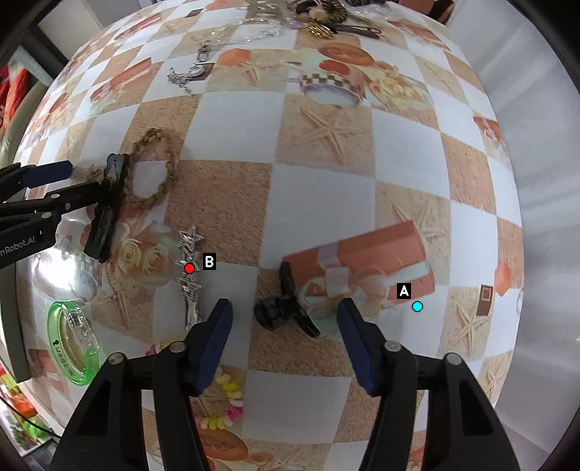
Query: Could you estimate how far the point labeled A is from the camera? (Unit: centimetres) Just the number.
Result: 12.5
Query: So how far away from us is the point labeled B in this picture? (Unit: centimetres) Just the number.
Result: 12.6
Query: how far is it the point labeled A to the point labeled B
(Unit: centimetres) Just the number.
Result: 14.8
